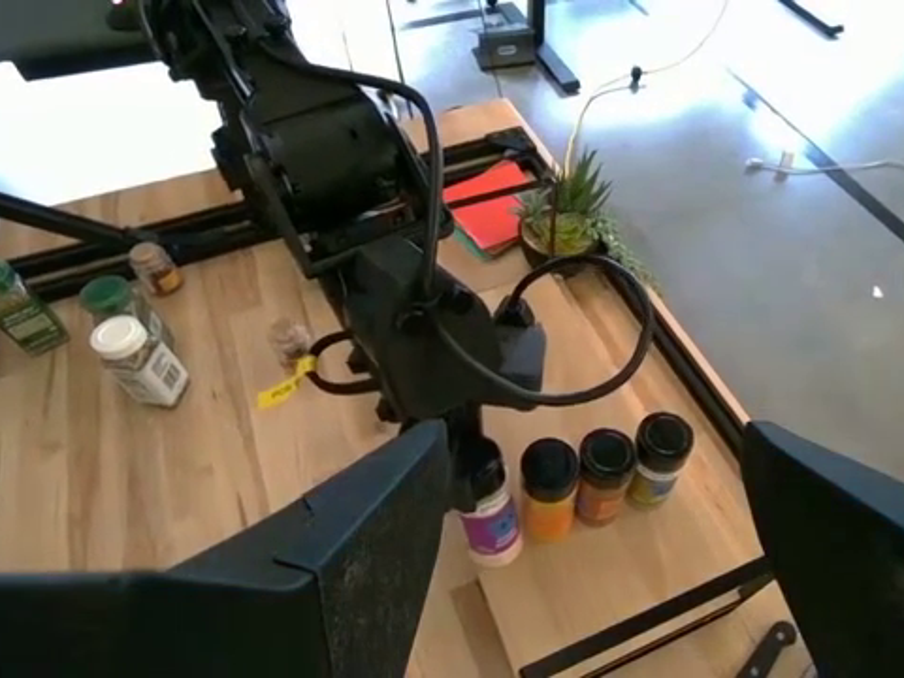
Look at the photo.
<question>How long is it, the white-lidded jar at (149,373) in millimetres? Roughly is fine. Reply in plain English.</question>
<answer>My estimate is 109 mm.</answer>
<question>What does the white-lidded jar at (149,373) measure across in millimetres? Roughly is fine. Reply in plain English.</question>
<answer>Maybe 54 mm.</answer>
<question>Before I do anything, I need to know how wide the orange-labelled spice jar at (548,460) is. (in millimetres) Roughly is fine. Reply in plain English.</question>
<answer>That'd be about 37 mm.</answer>
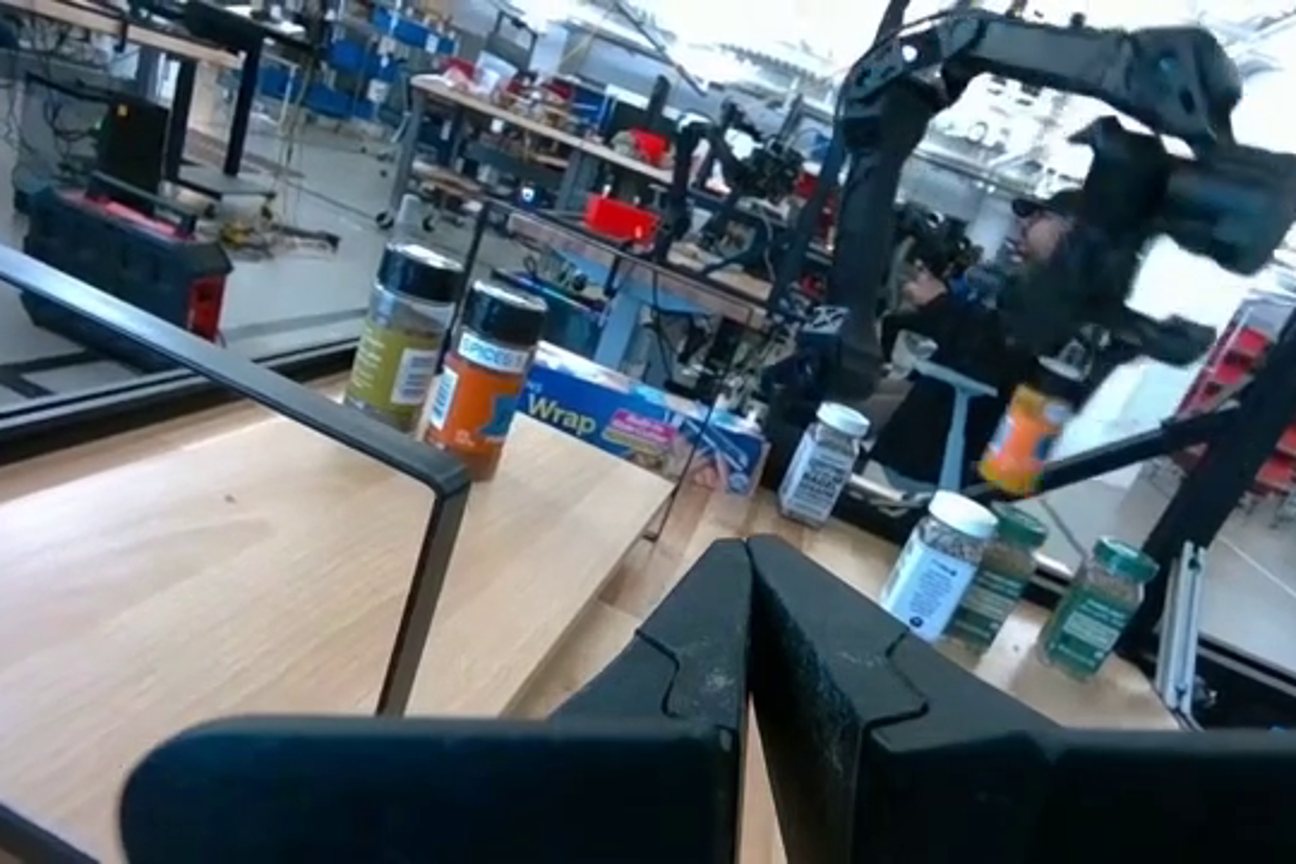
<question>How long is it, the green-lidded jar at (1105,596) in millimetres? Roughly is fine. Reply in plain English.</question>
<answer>My estimate is 112 mm.</answer>
